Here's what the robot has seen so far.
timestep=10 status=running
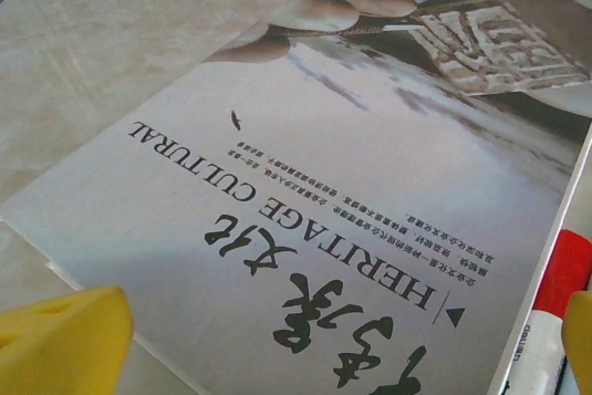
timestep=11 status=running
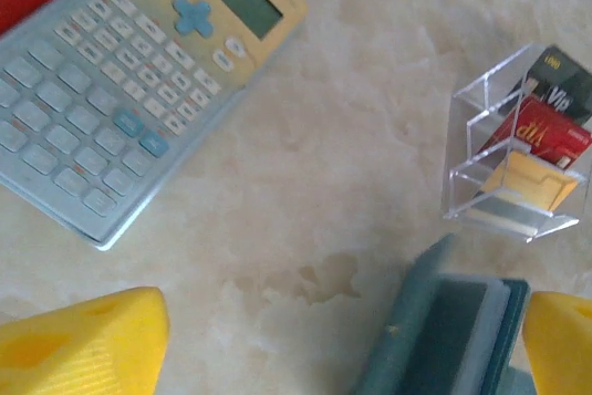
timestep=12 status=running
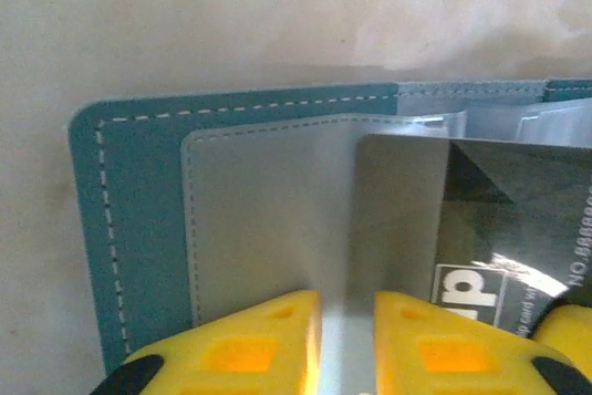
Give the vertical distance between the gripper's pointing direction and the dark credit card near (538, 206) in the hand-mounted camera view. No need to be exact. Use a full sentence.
In the wrist view, the vertical jog that puts the tool tip in line with the dark credit card near (538, 206) is 1 inch up.
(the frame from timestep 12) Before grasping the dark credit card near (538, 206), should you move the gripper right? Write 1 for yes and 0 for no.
1
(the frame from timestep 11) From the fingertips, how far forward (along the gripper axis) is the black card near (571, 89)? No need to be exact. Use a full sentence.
Along where the gripper points, the separation between its tips and the black card near (571, 89) is 9 inches.
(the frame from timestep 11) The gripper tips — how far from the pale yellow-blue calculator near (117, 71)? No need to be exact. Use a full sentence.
The pale yellow-blue calculator near (117, 71) lies roughly 6 inches from the fingertips.
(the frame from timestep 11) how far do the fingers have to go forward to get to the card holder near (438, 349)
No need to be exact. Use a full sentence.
The approach-axis offset between the TCP and the card holder near (438, 349) is 3 inches.
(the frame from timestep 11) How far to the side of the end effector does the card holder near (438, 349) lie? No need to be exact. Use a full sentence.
Compared with the fingertips, the card holder near (438, 349) sits off to the side by 2 inches to the right.
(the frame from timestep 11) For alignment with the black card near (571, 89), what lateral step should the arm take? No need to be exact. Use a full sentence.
Taken left-right from the claw, the black card near (571, 89) is located 6 inches to the right.
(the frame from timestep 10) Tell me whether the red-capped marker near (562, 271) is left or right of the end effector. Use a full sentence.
The red-capped marker near (562, 271) is positioned to the gripper's right.
